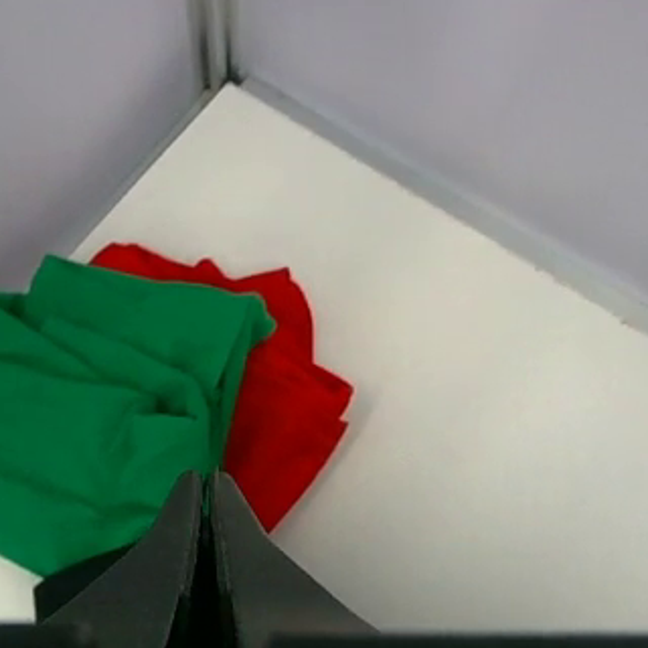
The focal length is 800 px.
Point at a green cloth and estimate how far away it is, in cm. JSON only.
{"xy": [90, 387], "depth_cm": 50.4}
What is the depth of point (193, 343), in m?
0.508
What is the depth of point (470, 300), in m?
0.595
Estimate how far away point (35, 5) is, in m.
0.475
